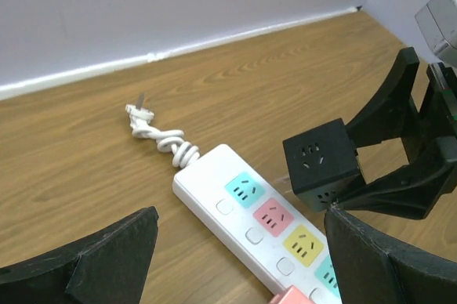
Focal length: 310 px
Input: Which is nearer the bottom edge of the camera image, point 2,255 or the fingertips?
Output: point 2,255
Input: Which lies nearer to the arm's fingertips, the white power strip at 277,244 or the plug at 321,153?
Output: plug
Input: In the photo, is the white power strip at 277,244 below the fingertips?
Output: yes
